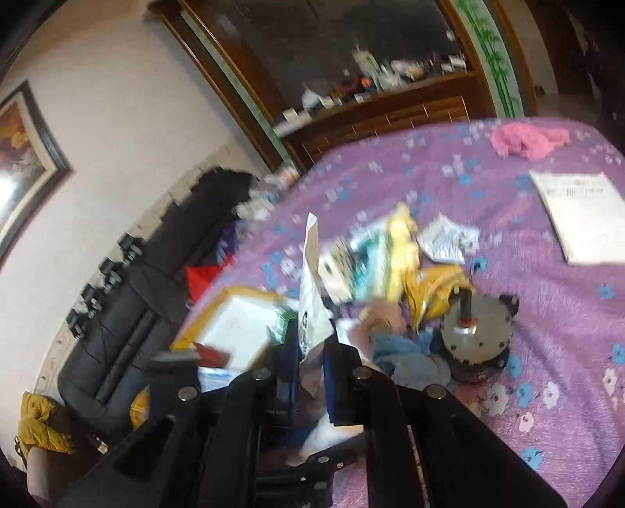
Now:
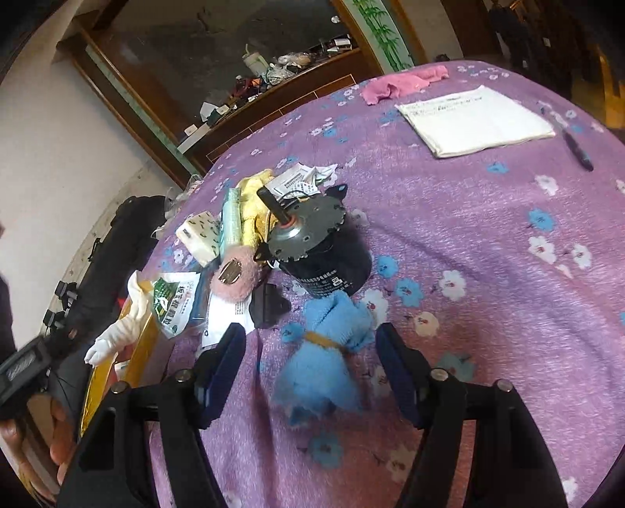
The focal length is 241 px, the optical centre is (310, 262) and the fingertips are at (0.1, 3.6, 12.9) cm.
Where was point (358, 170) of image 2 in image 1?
[504, 252]
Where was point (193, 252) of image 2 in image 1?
[330, 287]
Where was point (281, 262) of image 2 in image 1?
[454, 359]
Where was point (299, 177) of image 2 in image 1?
[443, 232]
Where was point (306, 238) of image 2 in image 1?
[480, 344]
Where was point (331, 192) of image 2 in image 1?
[503, 300]
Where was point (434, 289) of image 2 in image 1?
[539, 395]
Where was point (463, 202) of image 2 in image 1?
[577, 322]
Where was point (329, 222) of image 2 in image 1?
[501, 336]
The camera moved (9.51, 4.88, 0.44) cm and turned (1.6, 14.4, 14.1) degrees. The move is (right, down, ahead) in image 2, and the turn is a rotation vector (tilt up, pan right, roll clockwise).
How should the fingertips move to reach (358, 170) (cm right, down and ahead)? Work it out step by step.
Match in image 1: (504, 252)
Lens distortion: too large to triangulate
Estimated depth: about 24.8 cm
Right of the camera: about 5.2 cm
Down from the camera: about -10.1 cm
Offset = (right, down, depth) - fingertips = (5.2, -10.1, 24.8) - (0.1, 3.6, 12.9) = (5.1, -13.7, 11.9) cm
Is that point where the fingertips would close? no
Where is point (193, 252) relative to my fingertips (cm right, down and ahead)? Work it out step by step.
Match in image 1: (330, 287)
Lens distortion: too large to triangulate
Estimated depth: about 24.7 cm
Right of the camera: about -13.2 cm
Down from the camera: about -1.2 cm
Offset = (right, down, depth) - fingertips = (-13.2, -1.2, 24.7) - (0.1, 3.6, 12.9) = (-13.3, -4.8, 11.8) cm
Is that point where the fingertips would close? no
